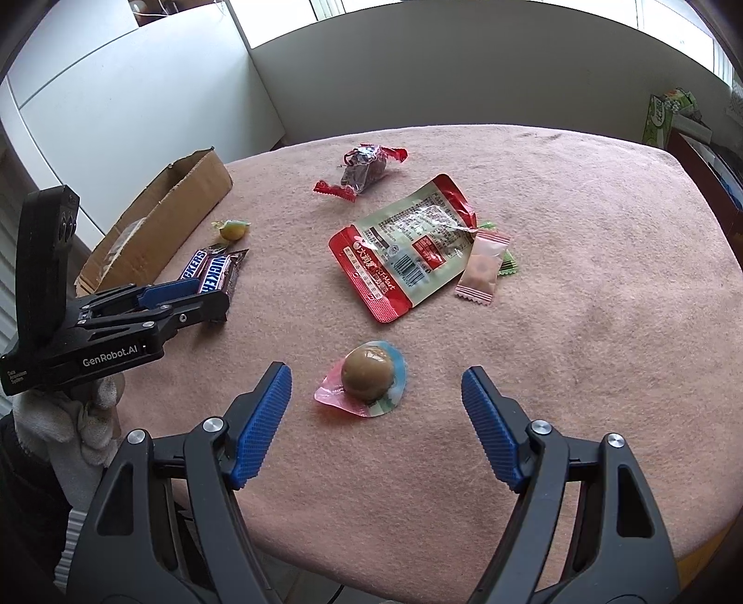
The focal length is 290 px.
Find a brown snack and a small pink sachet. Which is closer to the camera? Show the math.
Brown snack: pixel (367, 374), depth ≈ 13.4 cm
Small pink sachet: pixel (476, 286), depth ≈ 15.9 cm
Depths: 13.4 < 15.9
Closer: brown snack
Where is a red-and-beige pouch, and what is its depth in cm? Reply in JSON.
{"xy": [408, 248], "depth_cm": 17.4}
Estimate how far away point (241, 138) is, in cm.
61.6
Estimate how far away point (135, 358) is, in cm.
10.4
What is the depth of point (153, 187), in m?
0.346
